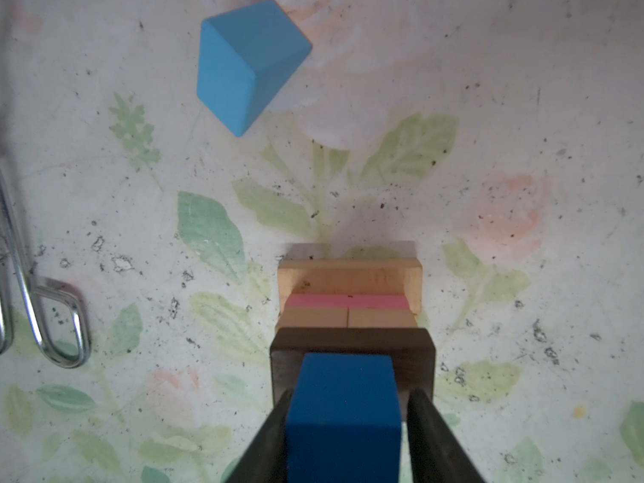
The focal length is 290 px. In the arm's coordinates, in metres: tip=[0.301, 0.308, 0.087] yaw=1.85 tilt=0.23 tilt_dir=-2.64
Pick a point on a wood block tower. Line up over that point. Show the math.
Wood block tower: at (351, 276)
Going straight down, the gripper lands at: (349, 406)
Error right in the picture ≈ -0.003 m
Error up in the picture ≈ 0.020 m
Picture right, in the arm's axes = (cos(yaw), sin(yaw)) = (cos(1.85), sin(1.85)) = (-0.276, 0.961)
Picture up, in the arm's axes = (-sin(yaw), cos(yaw)) = (-0.961, -0.276)
Move = error right × picture right + error up × picture up = -0.003 × (-0.276, 0.961) + 0.020 × (-0.961, -0.276) = (-0.018, -0.008) m
Target = tip + move = (0.301, 0.308) + (-0.018, -0.008) = (0.283, 0.300) m
Length of the move = √((-0.018)² + (-0.008)²) = 0.01970 m
Lined up to begin with (within 0.02 m)? 0.01970 < 0.02, so yes
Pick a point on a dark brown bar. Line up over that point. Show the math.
Dark brown bar: at (417, 356)
Going straight down, the gripper lands at: (349, 406)
Error right in the picture ≈ 0.024 m
Error up in the picture ≈ 0.010 m
Picture right, in the arm's axes = (cos(yaw), sin(yaw)) = (cos(1.85), sin(1.85)) = (-0.276, 0.961)
Picture up, in the arm's axes = (-sin(yaw), cos(yaw)) = (-0.961, -0.276)
Move = error right × picture right + error up × picture up = 0.024 × (-0.276, 0.961) + 0.010 × (-0.961, -0.276) = (-0.016, 0.020) m
Target = tip + move = (0.301, 0.308) + (-0.016, 0.020) = (0.285, 0.328) m
Length of the move = √((-0.016)² + 0.020²) = 0.026 m
Lined up to begin with (within 0.02 m)? 0.026 ≥ 0.02, so no
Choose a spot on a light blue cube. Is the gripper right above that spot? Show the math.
Light blue cube: at (244, 59)
Going straight down, the gripper lands at: (349, 406)
Error right in the picture ≈ -0.045 m
Error up in the picture ≈ 0.110 m
Picture right, in the arm's axes = (cos(yaw), sin(yaw)) = (cos(1.85), sin(1.85)) = (-0.276, 0.961)
Picture up, in the arm's axes = (-sin(yaw), cos(yaw)) = (-0.961, -0.276)
Move = error right × picture right + error up × picture up = -0.045 × (-0.276, 0.961) + 0.110 × (-0.961, -0.276) = (-0.093, -0.074) m
Target = tip + move = (0.301, 0.308) + (-0.093, -0.074) = (0.208, 0.234) m
Length of the move = √((-0.093)² + (-0.074)²) = 0.119 m
Lined up (within 0.02 m)? 0.119 ≥ 0.02, so no
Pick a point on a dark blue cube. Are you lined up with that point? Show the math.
Dark blue cube: at (344, 418)
Going straight down, the gripper lands at: (349, 406)
Error right in the picture ≈ -0.001 m
Error up in the picture ≈ 0.013 m (measured parallel to the ground, though from here the point appears below the landing spot)
Picture right, in the arm's axes = (cos(yaw), sin(yaw)) = (cos(1.85), sin(1.85)) = (-0.276, 0.961)
Picture up, in the arm's axes = (-sin(yaw), cos(yaw)) = (-0.961, -0.276)
Move = error right × picture right + error up × picture up = -0.001 × (-0.276, 0.961) + 0.013 × (-0.961, -0.276) = (-0.012, -0.005) m
Target = tip + move = (0.301, 0.308) + (-0.012, -0.005) = (0.289, 0.303) m
Length of the move = √((-0.012)² + (-0.005)²) = 0.013 m
Lined up (within 0.02 m)? 0.013 < 0.02, so yes
